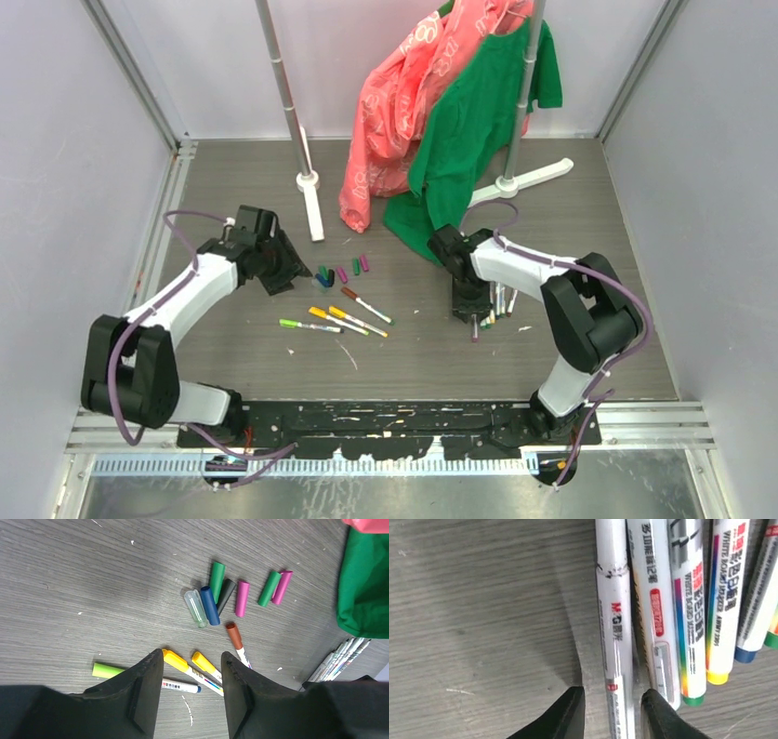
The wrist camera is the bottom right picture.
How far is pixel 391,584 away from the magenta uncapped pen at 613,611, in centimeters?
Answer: Roughly 6.6 centimeters
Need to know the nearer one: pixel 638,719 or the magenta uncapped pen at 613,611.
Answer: The magenta uncapped pen at 613,611
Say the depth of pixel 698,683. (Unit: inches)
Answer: Roughly 5.7 inches
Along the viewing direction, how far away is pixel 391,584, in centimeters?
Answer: Roughly 11.8 centimeters
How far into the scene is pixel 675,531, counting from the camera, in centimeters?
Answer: Roughly 11.1 centimeters
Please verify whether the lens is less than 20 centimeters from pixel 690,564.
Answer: Yes
